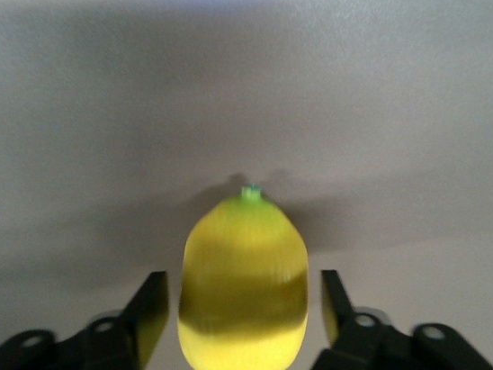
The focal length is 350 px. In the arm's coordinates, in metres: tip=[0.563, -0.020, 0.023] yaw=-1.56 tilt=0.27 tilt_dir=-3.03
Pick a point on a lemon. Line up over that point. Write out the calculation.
Lemon: at (244, 284)
Spot straight below the gripper: (244, 282)
Gap right in the image ≈ 0.001 m
Gap up in the image ≈ 0.025 m
Image right, in the arm's axes = (cos(yaw), sin(yaw)) = (cos(-1.56), sin(-1.56)) = (0.011, -1.000)
Image up, in the arm's axes = (-sin(yaw), cos(yaw)) = (1.000, 0.011)
Move = gap right * image right + gap up * image up = 0.001 * (0.011, -1.000) + 0.025 * (1.000, 0.011) = (0.025, -0.001) m
New position = tip + move = (0.563, -0.020) + (0.025, -0.001) = (0.588, -0.021) m
Distance to move = sqrt(0.025^2 + (-0.001)^2) = 0.025 m
Lined up before moving (within 0.02 m)? 0.025 >= 0.02, so no
